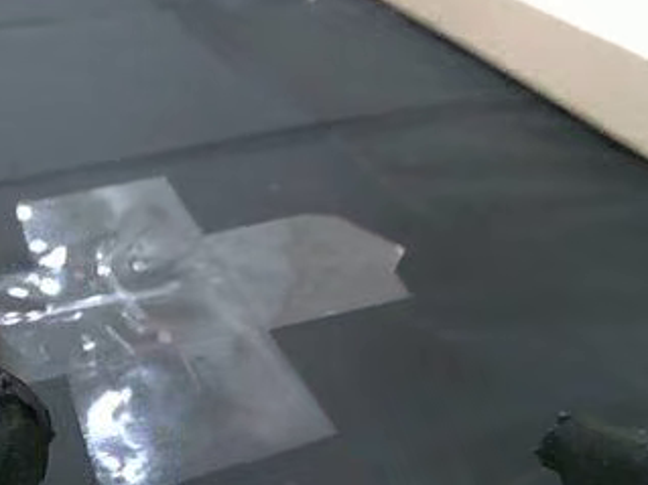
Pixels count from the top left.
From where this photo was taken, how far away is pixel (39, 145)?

The depth is 34 centimetres.

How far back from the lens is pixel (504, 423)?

Around 21 centimetres.

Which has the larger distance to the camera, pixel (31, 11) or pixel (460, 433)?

Pixel (31, 11) is the farther one.

